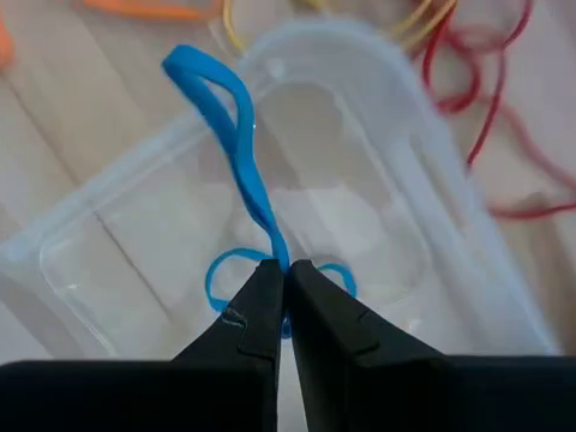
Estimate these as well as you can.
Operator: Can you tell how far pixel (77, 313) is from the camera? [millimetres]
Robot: About 211 mm.
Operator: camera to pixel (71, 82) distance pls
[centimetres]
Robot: I'd estimate 16.7 cm.
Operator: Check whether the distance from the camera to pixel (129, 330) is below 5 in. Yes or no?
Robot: No
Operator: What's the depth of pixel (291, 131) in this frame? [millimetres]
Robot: I'd estimate 170 mm.
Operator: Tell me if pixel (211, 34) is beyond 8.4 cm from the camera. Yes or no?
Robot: Yes
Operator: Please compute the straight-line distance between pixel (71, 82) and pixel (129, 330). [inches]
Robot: Around 5.2 in, point to point.
